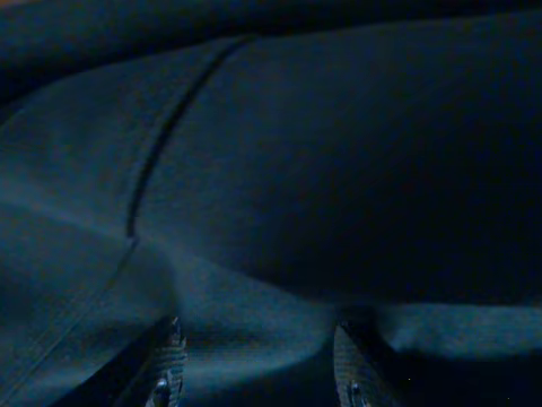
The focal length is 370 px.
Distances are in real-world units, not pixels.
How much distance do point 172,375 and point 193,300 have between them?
0.064 ft

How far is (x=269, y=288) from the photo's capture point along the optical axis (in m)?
0.095

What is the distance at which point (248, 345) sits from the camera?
10.2 centimetres

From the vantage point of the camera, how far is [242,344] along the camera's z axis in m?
0.102

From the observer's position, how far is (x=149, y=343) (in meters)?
0.075

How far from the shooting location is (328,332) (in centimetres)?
9.8

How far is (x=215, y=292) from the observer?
98 mm

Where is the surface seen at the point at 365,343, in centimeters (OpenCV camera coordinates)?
(2.0, 3.0, 7.8)

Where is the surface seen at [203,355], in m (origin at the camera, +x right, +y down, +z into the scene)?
(-0.020, 0.045, 0.107)

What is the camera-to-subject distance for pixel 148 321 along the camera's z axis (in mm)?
109

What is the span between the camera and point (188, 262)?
0.097 m

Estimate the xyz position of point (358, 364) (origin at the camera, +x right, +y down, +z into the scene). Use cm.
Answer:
(1.9, 3.5, 8.1)

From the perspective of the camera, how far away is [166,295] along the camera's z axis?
10.3 centimetres
